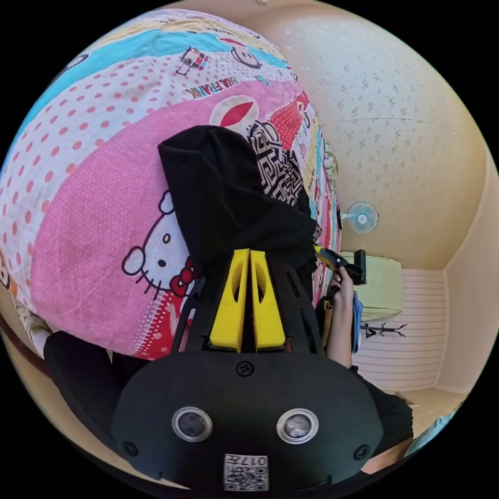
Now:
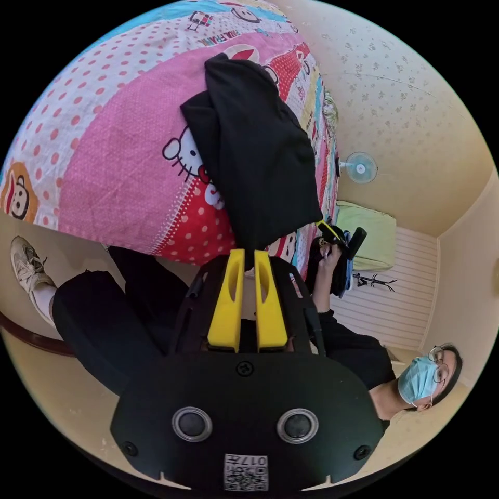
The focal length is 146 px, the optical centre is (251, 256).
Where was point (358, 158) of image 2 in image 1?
[359, 208]
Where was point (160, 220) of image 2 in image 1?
[130, 337]
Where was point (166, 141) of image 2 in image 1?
[124, 249]
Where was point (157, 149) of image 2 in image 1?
[114, 261]
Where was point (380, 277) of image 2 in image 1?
[389, 325]
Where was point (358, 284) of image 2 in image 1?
[367, 335]
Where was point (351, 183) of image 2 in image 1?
[353, 235]
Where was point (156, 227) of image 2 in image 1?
[127, 342]
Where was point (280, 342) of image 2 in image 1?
on the gripper
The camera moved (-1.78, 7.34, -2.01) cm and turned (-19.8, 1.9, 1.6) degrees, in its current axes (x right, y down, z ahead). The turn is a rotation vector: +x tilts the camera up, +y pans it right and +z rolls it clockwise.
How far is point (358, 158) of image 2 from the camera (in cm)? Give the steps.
Match in image 1: (359, 208)
Lens distortion: too large to triangulate
Depth ≈ 106.8 cm
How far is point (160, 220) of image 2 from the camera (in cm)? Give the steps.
Match in image 1: (130, 337)
Lens distortion: too large to triangulate
Depth ≈ 12.3 cm
